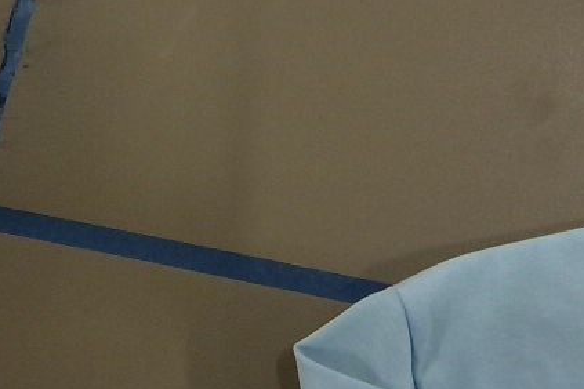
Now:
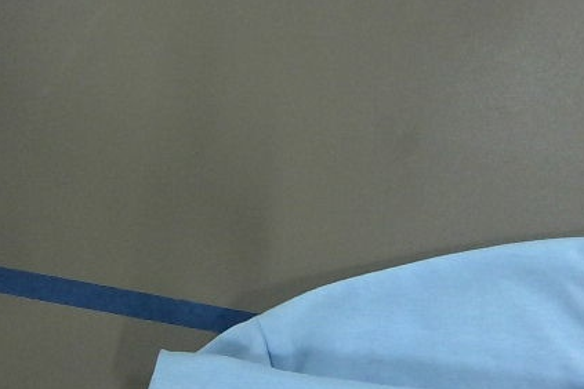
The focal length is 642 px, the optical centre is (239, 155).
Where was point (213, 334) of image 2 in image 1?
[345, 304]
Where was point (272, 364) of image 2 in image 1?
[412, 337]
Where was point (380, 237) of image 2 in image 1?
[516, 207]
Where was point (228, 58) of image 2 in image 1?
[351, 20]
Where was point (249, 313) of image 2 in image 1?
[382, 284]
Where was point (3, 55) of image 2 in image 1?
[121, 17]
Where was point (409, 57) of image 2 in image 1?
[543, 19]
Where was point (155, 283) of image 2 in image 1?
[281, 250]
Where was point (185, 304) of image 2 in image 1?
[313, 272]
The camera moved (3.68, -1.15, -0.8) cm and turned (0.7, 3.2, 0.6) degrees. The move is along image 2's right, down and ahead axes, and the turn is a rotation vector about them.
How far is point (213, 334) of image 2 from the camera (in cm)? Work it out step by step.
Same point in image 1: (345, 304)
Lens distortion: small
With the camera's turn undone = (345, 304) rotated by (-0.7, -3.2, -0.6) degrees = (310, 310)
Shift in x = 310 − 213 = 97 px
Pixels from centre = 310 − 239 = 71 px
Depth = (focal length × move right − pixels from centre × move ahead) / shift = (642 × 3.68 − 71 × (-0.8)) / 97 = (2362.56 − (-56.8)) / 97 = 2419.36 / 97 = 24.9 cm
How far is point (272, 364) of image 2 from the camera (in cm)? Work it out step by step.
Same point in image 1: (412, 337)
Lens distortion: small
With the camera's turn undone = (412, 337) rotated by (-0.7, -3.2, -0.6) degrees = (377, 341)
Shift in x = 377 − 272 = 105 px
Pixels from centre = 377 − 239 = 138 px
Depth = (focal length × move right − pixels from centre × move ahead) / shift = (642 × 3.68 − 138 × (-0.8)) / 105 = (2362.56 − (-110.4)) / 105 = 2472.96 / 105 = 23.6 cm
